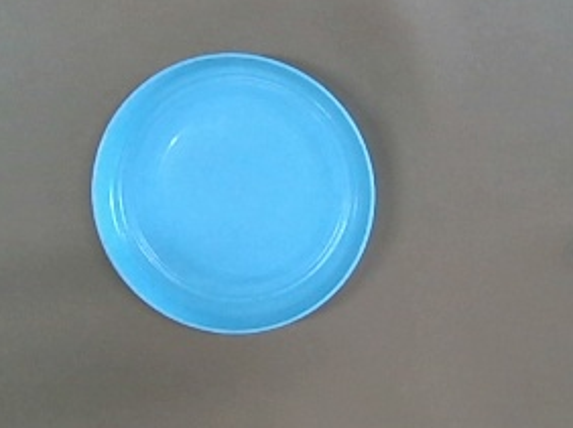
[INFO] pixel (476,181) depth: 56.3 cm
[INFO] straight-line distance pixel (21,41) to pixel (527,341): 42.9 cm
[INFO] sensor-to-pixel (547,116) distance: 55.2 cm
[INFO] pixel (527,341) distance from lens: 58.0 cm
